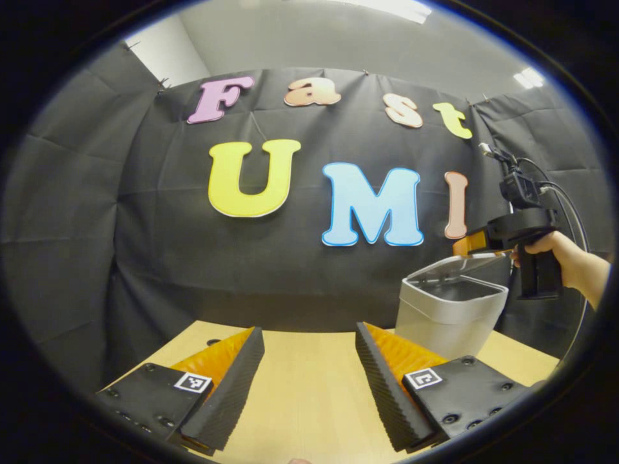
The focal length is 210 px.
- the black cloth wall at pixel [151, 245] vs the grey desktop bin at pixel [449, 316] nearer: the grey desktop bin
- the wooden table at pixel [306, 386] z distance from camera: 37 centimeters
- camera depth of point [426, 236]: 75 centimeters
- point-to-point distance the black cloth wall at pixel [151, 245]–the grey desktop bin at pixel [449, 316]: 98 centimeters
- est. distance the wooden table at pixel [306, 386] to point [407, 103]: 135 centimeters
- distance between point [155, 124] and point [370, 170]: 108 centimeters
